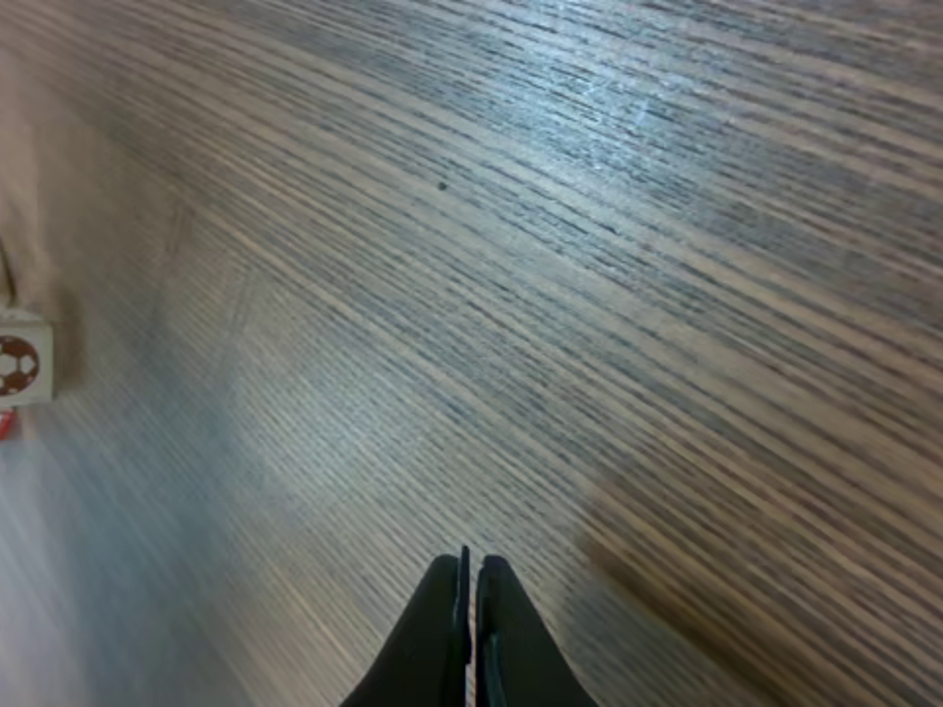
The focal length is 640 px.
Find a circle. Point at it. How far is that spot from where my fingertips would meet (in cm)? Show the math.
Where the fingertips would meet: pixel (470, 585), depth ≈ 9.5 cm
Circle: pixel (2, 362), depth ≈ 21.2 cm
Forward = object depth - fingertip depth = 21.2 - 9.5 = 11.7 cm
Right of the fingertips ≈ -15.7 cm
Down from the fingertips ≈ -3.1 cm
Distance = sqrt(forward^2 + right^2 + down^2) = sqrt(11.7^2 + (-15.7)^2 + (-3.1)^2) = 19.8 cm
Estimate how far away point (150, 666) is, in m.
0.198
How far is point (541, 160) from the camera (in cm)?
10.5
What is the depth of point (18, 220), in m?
0.235
